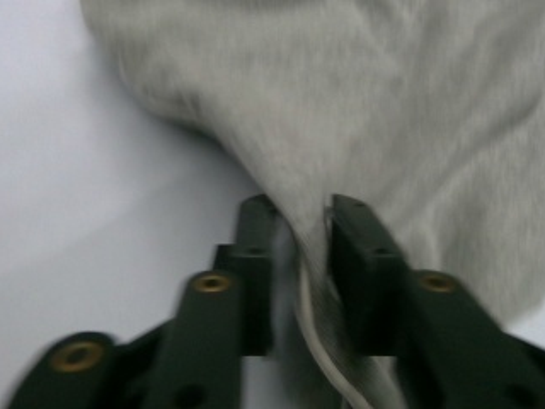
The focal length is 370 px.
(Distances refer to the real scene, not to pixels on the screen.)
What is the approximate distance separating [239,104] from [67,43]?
99 mm

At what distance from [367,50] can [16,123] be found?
0.522ft

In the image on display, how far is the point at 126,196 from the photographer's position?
0.482 ft

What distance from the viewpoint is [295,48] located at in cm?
16.9

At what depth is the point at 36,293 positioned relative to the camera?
126 millimetres

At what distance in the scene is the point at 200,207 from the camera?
5.99 inches

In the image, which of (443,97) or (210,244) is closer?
(210,244)

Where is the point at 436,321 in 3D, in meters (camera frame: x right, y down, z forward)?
(0.027, 0.019, 0.061)

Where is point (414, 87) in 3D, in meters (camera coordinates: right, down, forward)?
(0.068, -0.056, 0.179)

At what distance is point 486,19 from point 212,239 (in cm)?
18.9

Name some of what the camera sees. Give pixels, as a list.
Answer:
- pale drawcord (319, 339)

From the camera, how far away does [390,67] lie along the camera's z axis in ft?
0.59

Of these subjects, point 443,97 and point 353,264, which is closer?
point 353,264

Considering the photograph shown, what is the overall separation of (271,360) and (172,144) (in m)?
0.10

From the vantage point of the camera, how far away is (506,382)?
1.96 inches

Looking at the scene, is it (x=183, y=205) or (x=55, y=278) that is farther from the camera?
(x=183, y=205)

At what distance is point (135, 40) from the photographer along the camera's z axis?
5.66 inches

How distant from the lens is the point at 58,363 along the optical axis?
55 mm
